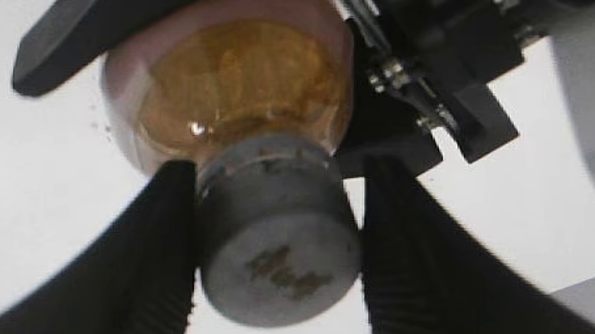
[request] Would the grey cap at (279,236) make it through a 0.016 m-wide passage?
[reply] Nope
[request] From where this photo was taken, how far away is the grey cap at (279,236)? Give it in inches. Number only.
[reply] 4.3
